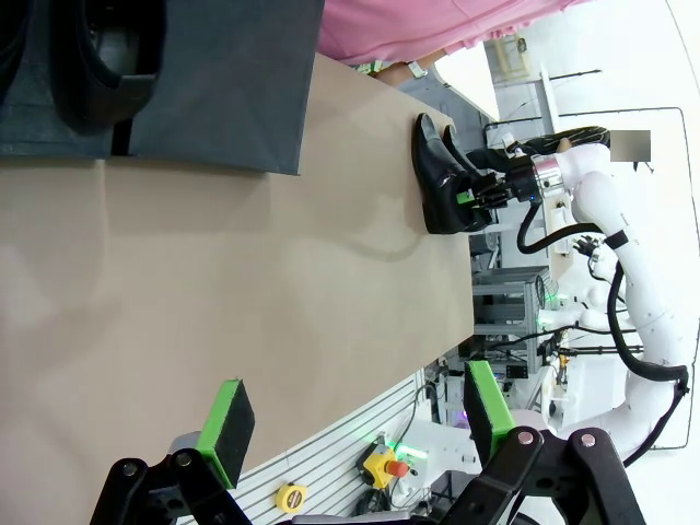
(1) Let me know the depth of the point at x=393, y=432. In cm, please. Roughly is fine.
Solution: roughly 96 cm
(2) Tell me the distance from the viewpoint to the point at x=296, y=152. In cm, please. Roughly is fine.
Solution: roughly 46 cm
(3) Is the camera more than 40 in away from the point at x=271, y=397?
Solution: no
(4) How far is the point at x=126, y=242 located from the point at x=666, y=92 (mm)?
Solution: roughly 4154 mm
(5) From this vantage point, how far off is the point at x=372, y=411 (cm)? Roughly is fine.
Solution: roughly 90 cm
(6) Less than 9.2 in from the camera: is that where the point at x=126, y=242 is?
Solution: no
